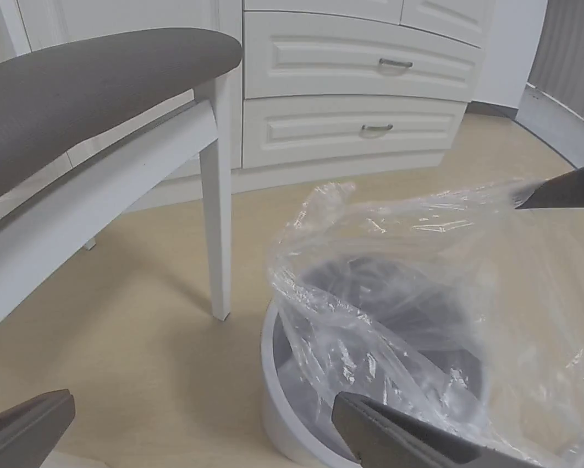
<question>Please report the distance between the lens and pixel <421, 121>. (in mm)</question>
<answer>883</answer>
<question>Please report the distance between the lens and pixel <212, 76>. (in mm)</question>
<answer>184</answer>
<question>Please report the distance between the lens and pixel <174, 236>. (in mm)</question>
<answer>626</answer>
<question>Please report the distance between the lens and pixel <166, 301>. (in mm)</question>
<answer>496</answer>
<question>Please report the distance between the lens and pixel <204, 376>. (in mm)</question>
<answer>412</answer>
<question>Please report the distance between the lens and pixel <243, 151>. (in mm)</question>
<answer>686</answer>
